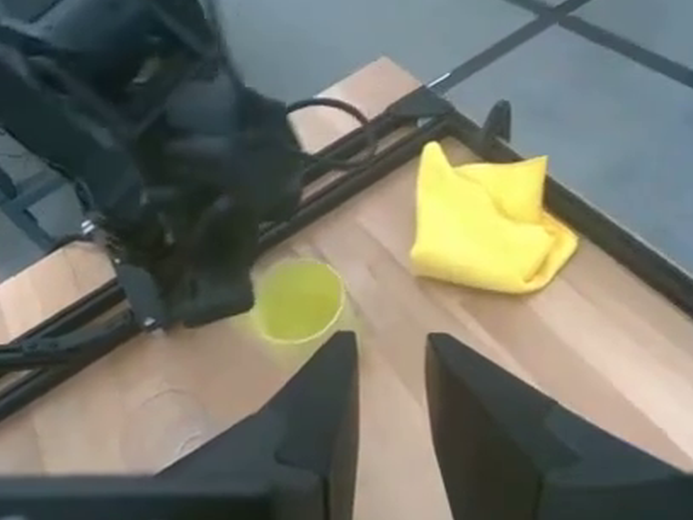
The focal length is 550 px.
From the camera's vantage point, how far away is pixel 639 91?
185.6 cm

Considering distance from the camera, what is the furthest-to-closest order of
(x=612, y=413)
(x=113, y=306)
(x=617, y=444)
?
(x=113, y=306) > (x=612, y=413) > (x=617, y=444)

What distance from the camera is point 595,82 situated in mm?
1916

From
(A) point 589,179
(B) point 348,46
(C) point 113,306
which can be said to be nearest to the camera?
(C) point 113,306

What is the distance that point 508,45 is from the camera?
83.41 inches

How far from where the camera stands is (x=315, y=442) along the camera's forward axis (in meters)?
0.07

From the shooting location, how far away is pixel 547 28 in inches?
83.98

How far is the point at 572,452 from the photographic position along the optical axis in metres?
0.06

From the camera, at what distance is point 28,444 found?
55.9cm

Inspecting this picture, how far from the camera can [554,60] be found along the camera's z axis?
2019mm

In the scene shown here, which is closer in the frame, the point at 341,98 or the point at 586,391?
the point at 586,391

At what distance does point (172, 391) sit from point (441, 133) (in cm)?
42.3

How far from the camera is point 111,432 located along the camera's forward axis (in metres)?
0.55

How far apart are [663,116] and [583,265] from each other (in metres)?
1.50

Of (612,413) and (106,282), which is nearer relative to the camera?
(612,413)

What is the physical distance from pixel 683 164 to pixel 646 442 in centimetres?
147.6

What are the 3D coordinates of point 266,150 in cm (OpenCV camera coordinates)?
(-5.1, -6.8, 35.5)

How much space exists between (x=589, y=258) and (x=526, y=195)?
0.09 m

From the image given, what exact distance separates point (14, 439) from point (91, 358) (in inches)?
4.22

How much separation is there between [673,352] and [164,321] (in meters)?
0.49

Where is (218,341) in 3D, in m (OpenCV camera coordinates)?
(-0.134, 0.086, 0.587)

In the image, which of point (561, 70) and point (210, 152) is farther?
point (561, 70)

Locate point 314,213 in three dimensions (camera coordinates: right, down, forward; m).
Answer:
(-0.038, -0.053, 0.660)
